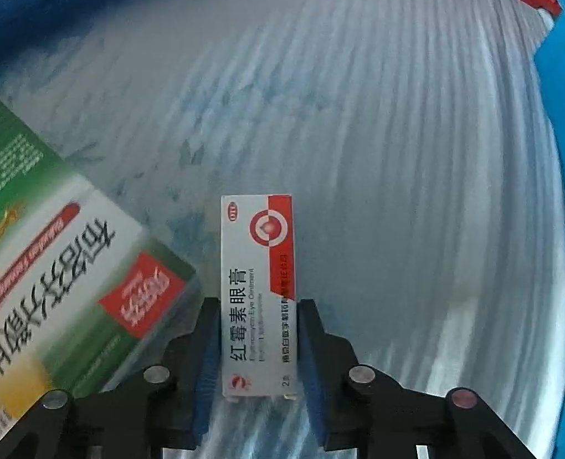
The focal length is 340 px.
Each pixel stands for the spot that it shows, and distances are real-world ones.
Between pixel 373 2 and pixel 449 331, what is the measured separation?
199 millimetres

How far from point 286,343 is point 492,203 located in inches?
4.98

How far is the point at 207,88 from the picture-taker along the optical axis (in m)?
0.152

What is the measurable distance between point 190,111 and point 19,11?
0.492 ft

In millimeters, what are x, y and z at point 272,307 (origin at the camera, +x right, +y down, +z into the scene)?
(-3, 25, 107)

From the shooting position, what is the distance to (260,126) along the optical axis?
0.149 metres

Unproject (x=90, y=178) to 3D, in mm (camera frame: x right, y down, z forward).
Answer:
(-88, -23, 137)

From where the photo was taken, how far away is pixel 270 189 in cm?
14.2

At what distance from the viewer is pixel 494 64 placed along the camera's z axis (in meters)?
0.183

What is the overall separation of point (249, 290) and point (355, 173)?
73 millimetres

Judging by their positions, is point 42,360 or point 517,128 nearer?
point 42,360

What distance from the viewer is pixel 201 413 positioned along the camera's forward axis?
7.0 cm

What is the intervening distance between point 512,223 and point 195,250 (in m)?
0.158

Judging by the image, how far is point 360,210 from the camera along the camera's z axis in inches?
5.62

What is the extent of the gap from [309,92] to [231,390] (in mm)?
134

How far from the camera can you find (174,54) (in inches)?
6.14

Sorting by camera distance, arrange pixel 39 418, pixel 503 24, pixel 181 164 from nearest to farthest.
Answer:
pixel 39 418 < pixel 181 164 < pixel 503 24

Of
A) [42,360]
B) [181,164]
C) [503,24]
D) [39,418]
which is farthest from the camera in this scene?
[503,24]

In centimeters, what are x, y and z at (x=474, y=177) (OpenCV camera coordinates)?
(9.9, -2.5, 15.4)

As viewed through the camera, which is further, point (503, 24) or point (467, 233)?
point (503, 24)

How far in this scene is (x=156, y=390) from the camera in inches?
2.65

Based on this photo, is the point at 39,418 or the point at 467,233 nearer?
the point at 39,418

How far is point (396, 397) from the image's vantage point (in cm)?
6.8
